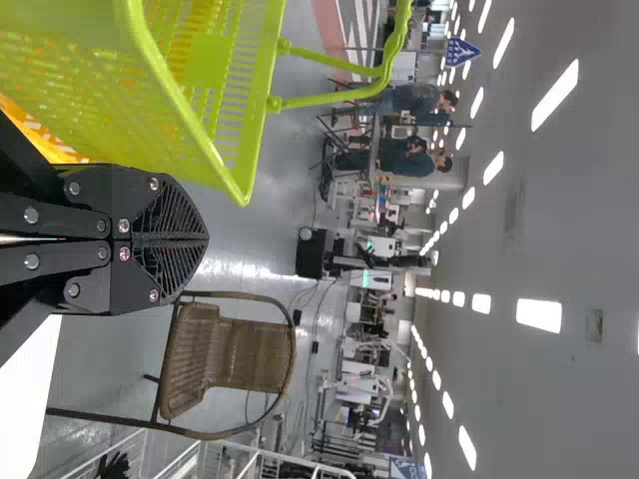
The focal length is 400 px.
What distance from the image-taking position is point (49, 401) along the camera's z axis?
140.3 cm

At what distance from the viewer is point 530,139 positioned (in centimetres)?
498.7

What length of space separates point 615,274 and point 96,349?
3.306 meters

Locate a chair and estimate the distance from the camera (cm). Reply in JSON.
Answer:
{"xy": [185, 369], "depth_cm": 151.5}

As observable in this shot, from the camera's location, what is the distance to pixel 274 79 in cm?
328.4

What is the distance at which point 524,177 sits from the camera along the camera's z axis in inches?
199.11

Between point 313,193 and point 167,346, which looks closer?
point 167,346

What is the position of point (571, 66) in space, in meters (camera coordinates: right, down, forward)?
(2.520, -1.746, 3.965)

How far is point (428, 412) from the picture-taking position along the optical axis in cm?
826.0

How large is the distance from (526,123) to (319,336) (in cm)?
441.4

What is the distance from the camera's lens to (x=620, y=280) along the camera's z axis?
2774 millimetres

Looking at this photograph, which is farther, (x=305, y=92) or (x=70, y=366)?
(x=305, y=92)

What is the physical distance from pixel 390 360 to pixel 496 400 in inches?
142.63

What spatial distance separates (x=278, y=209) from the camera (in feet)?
12.226

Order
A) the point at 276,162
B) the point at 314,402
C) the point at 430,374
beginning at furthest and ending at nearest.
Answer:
the point at 430,374 → the point at 314,402 → the point at 276,162

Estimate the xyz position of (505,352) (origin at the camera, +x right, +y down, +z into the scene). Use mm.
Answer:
(2346, 1498, 5050)

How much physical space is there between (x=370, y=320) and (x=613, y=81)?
20.805 ft

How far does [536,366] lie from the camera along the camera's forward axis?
4.054m
